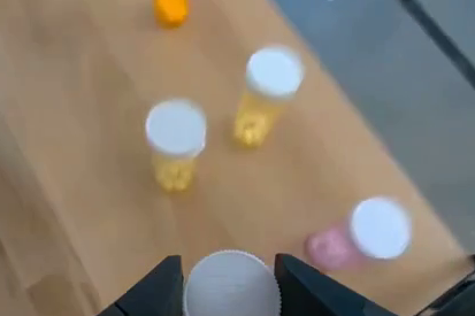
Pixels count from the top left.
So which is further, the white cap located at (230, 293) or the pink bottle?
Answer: pink bottle
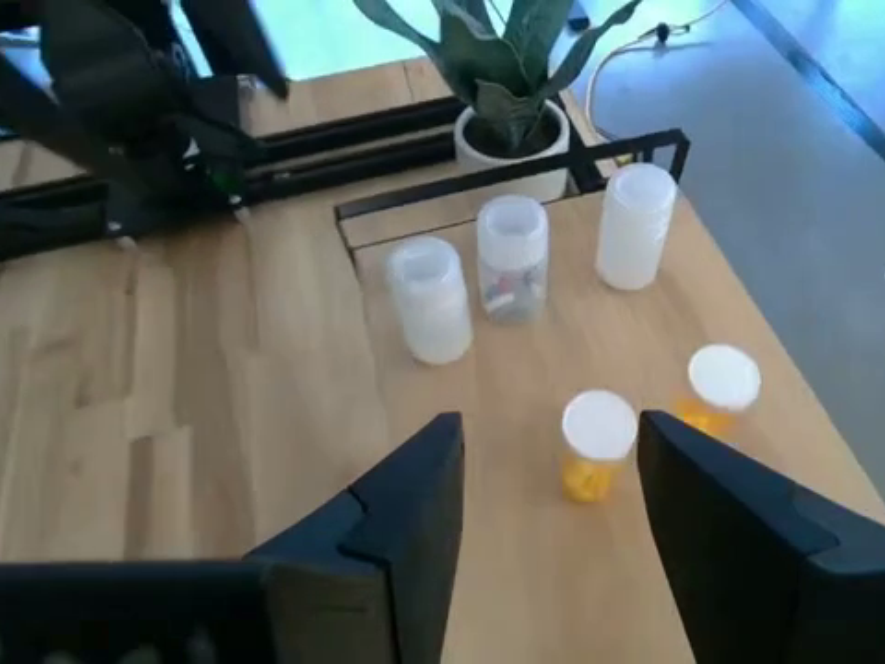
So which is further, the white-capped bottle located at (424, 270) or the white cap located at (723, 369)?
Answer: white-capped bottle
